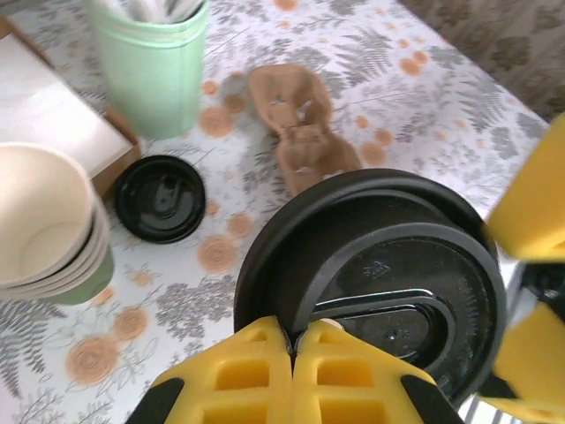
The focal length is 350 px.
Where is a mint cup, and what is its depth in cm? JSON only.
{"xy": [152, 62], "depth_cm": 30.0}
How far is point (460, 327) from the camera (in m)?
0.11
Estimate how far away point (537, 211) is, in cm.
8.9
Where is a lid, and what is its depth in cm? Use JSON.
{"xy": [160, 192], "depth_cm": 35.7}
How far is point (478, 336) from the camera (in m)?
0.11
